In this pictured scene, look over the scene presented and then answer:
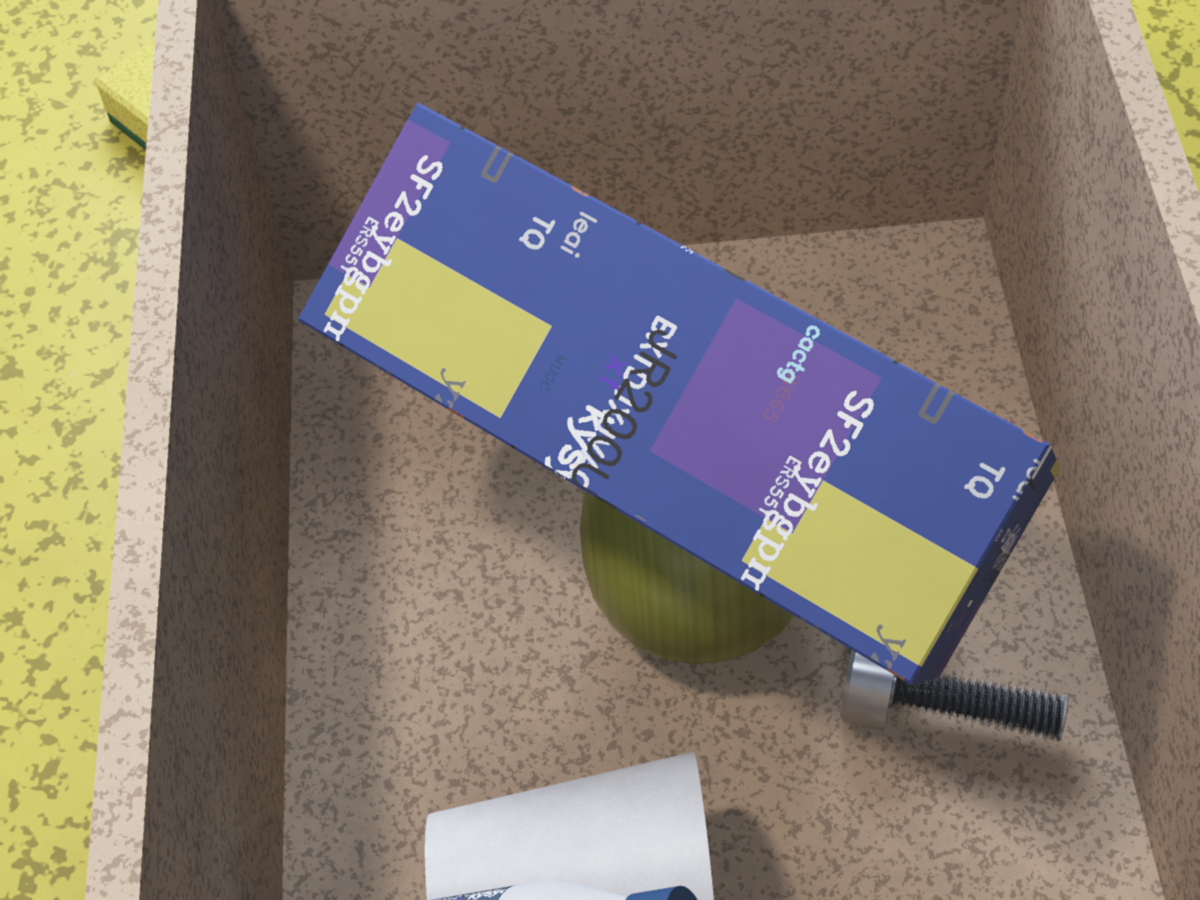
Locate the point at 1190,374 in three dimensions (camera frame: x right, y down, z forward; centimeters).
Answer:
(16.1, -2.1, 51.1)

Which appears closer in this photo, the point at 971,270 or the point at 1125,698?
the point at 1125,698

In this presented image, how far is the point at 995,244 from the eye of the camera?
28.72 inches

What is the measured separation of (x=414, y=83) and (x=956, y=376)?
0.227m

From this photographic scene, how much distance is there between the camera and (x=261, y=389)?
646 millimetres

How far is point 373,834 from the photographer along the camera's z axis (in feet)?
1.993

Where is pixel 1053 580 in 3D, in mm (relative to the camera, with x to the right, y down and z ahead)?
(157, 45, 650)

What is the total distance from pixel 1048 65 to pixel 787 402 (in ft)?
0.664

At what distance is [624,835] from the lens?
0.529m

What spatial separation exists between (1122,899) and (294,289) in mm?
383

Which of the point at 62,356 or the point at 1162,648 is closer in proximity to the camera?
the point at 1162,648

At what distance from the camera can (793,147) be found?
705 millimetres

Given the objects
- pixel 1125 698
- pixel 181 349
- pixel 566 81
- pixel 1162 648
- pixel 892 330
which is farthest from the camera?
pixel 892 330

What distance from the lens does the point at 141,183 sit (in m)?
0.783

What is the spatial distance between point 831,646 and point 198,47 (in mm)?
286

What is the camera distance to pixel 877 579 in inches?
19.08

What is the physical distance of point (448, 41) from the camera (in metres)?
0.648

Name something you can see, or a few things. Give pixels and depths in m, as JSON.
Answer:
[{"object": "box", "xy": [683, 396], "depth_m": 0.503}]
